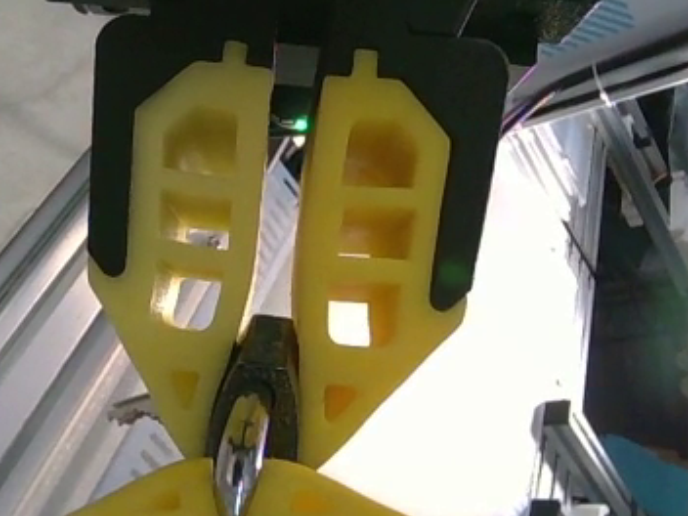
How much farther from the camera is point (604, 274) than point (161, 147)?
Roughly 98.8 centimetres.

Which has the larger depth value, point (415, 427) or point (687, 440)?
It would be point (687, 440).

From where this photo was taken, how far away is point (679, 403)?
About 394.9 centimetres.

Quick one: depth of point (100, 2)?
Roughly 13.8 centimetres.

Estimate depth: point (425, 395).
Around 62.4 centimetres.

If you measured straight from point (425, 395) to point (679, 403) with a ruler, what would you get?
Close to 369.6 centimetres.

